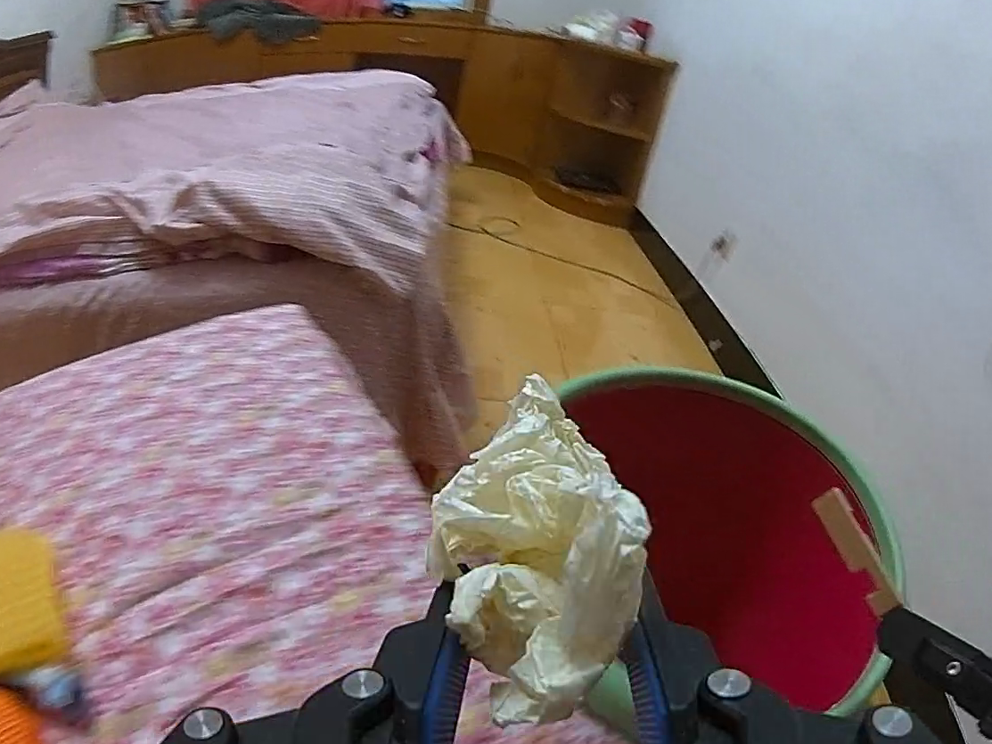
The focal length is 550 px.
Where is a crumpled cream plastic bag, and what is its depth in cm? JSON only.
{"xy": [539, 565], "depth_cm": 10.2}
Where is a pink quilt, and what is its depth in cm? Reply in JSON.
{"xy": [143, 182], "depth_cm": 60.1}
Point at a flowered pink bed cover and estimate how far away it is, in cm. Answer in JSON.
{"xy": [223, 494], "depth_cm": 23.7}
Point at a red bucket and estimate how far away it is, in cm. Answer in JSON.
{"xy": [726, 565], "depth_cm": 41.4}
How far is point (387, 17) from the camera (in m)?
2.262
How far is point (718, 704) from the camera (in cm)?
7.0
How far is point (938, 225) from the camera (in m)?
0.788
